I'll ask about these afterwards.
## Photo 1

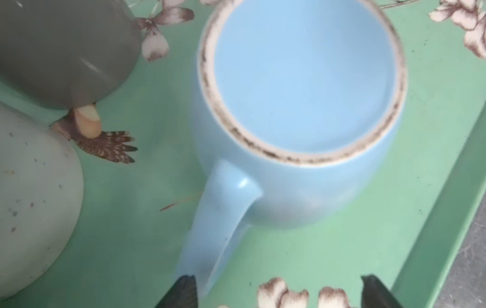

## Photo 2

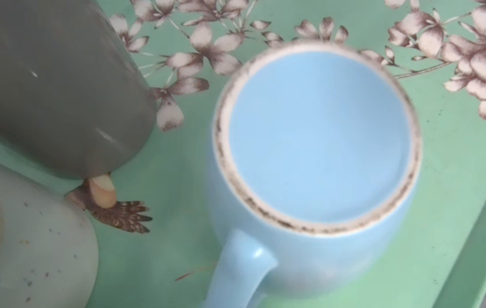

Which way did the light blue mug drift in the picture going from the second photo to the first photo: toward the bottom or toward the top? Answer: toward the top
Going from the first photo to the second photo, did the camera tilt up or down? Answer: up
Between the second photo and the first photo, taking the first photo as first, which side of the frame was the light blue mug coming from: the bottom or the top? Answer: the top
